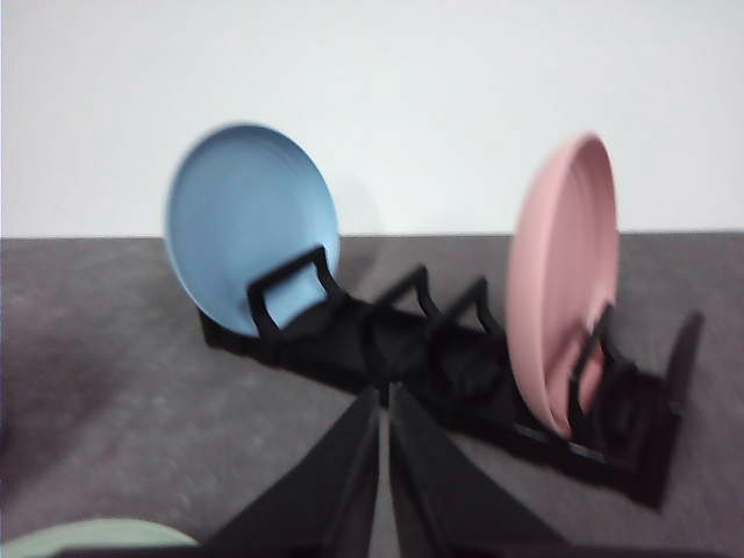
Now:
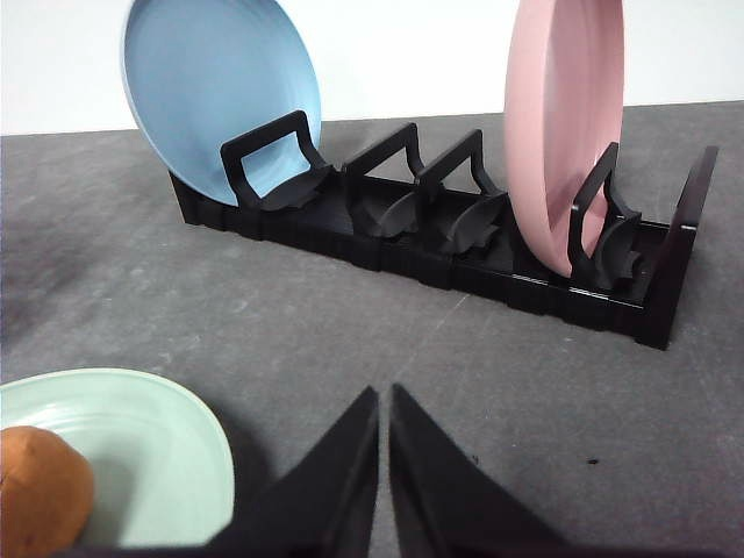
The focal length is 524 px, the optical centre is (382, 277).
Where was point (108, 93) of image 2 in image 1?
[140, 205]
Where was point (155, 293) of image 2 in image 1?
[175, 425]
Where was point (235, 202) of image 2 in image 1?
[256, 334]
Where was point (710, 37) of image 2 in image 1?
[700, 175]
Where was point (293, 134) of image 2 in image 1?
[311, 263]
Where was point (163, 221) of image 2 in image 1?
[185, 343]
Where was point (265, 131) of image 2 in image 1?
[286, 268]
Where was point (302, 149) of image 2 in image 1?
[320, 278]
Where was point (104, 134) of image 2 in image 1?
[132, 242]
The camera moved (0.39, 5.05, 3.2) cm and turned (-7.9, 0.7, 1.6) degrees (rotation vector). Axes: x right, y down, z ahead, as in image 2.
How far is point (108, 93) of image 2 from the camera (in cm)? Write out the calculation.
Match in image 1: (140, 205)
Lens distortion: small
Corrected for the turn = (140, 205) rotated by (7.9, -0.7, -1.6) degrees = (122, 136)
Shift in y = 136 - 93 = 43 px
Pixels from centre = 136 - 277 = -141 px
Depth = (focal length * move down - pixels from centre * move ahead) / shift = (524 * 5.05 - (-141) * 3.2) / 43 = (2646.2 - (-451.2)) / 43 = 3097.4 / 43 = 72.0 cm
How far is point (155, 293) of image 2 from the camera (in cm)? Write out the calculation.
Match in image 1: (175, 425)
Lens distortion: small
Corrected for the turn = (175, 425) rotated by (7.9, -0.7, -1.6) degrees = (177, 356)
Shift in y = 356 - 293 = 63 px
Pixels from centre = 356 - 277 = 79 px
Depth = (focal length * move down - pixels from centre * move ahead) / shift = (524 * 5.05 - 79 * 3.2) / 63 = (2646.2 - 252.8) / 63 = 2393.4 / 63 = 38.0 cm
